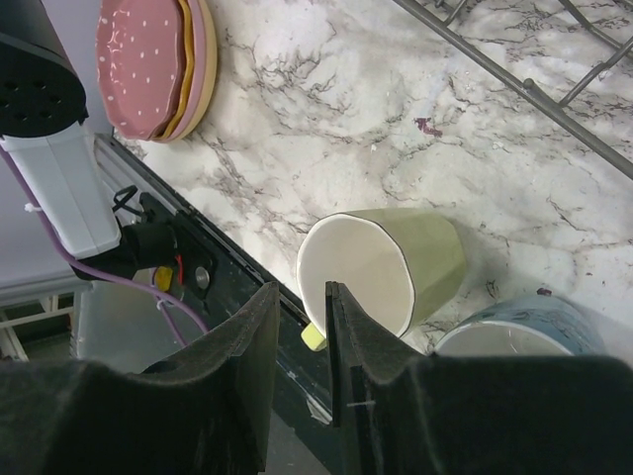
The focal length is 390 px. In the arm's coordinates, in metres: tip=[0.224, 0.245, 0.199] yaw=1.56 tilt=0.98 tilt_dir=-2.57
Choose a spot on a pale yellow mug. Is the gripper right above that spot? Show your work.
Pale yellow mug: pixel (418, 271)
Where the gripper would land: (437, 253)
Gap right in the picture ≈ 0.008 m (measured parallel to the ground, though from here the point appears left of the landing spot)
Gap up in the picture ≈ -0.004 m
Picture right, in the arm's axes = (cos(yaw), sin(yaw)) = (cos(1.56), sin(1.56)) = (0.011, 1.000)
Picture up, in the arm's axes = (-sin(yaw), cos(yaw)) = (-1.000, 0.011)
Move = gap right × picture right + gap up × picture up = 0.008 × (0.011, 1.000) + (-0.004) × (-1.000, 0.011) = (0.004, 0.008) m
Target = tip + move = (0.224, 0.245) + (0.004, 0.008) = (0.228, 0.253) m
Distance to move = √(0.004² + 0.008²) = 0.009 m
Lined up (within 0.02 m)? 0.009 < 0.02, so yes
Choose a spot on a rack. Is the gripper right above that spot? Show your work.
Rack: pixel (526, 88)
Where the gripper would land: (437, 253)
Gap right in the picture ≈ 0.037 m
Gap up in the picture ≈ 0.104 m
Picture right, in the arm's axes = (cos(yaw), sin(yaw)) = (cos(1.56), sin(1.56)) = (0.011, 1.000)
Picture up, in the arm's axes = (-sin(yaw), cos(yaw)) = (-1.000, 0.011)
Move = gap right × picture right + gap up × picture up = 0.037 × (0.011, 1.000) + 0.104 × (-1.000, 0.011) = (-0.104, 0.038) m
Target = tip + move = (0.224, 0.245) + (-0.104, 0.038) = (0.120, 0.283) m
Distance to move = √((-0.104)² + 0.038²) = 0.111 m
Lined up (within 0.02 m)? 0.111 ≥ 0.02, so no
